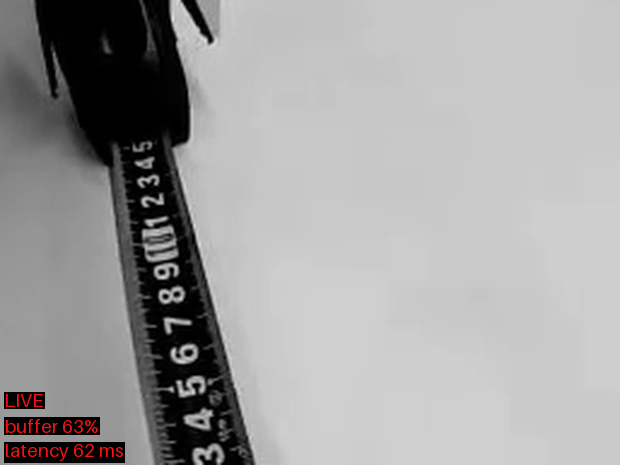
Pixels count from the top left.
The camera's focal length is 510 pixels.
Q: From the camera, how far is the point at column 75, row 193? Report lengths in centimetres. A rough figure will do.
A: approx. 19 centimetres
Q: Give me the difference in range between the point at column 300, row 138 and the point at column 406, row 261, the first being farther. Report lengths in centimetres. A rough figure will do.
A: approx. 3 centimetres
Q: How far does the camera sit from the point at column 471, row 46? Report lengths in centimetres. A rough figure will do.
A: approx. 25 centimetres
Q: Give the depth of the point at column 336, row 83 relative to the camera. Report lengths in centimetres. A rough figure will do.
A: approx. 23 centimetres
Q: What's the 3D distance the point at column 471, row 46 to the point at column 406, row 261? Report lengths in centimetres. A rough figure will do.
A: approx. 15 centimetres
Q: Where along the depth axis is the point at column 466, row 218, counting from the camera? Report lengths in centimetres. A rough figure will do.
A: approx. 18 centimetres
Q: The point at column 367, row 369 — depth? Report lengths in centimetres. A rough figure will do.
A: approx. 15 centimetres
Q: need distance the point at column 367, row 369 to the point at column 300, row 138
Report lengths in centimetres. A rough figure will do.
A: approx. 10 centimetres
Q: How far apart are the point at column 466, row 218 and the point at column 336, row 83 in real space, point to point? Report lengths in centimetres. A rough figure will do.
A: approx. 9 centimetres
